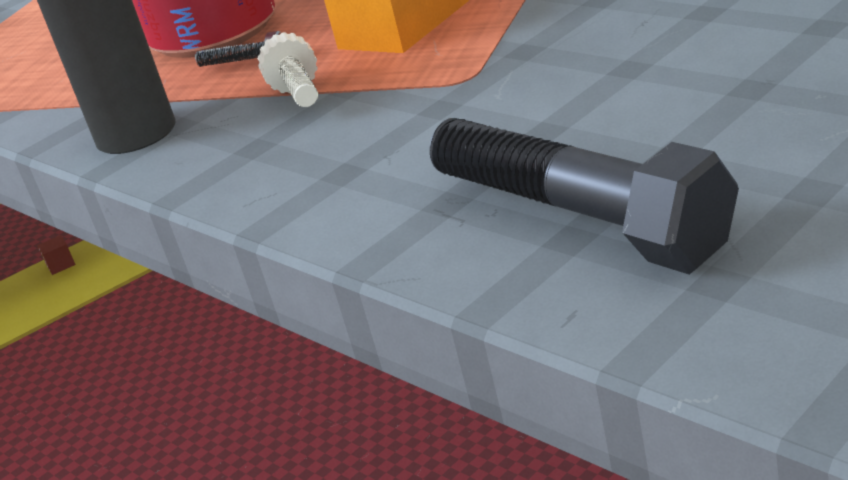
Which is further off, the bolt near (643, 199) or pixel (298, 71)? -> Pixel (298, 71)
Is pixel (368, 186) nearer to the camera than pixel (762, 423), or the other way round? -> Pixel (762, 423)
Which one is more in the foreground, pixel (134, 437) or pixel (569, 205)? -> Pixel (569, 205)
Checking: how far is pixel (244, 210) from my camera right now? -> 356mm
I'd like the distance from the camera to pixel (500, 158). -> 313mm
The bolt near (643, 199) to pixel (134, 437), how far? -> 1567mm
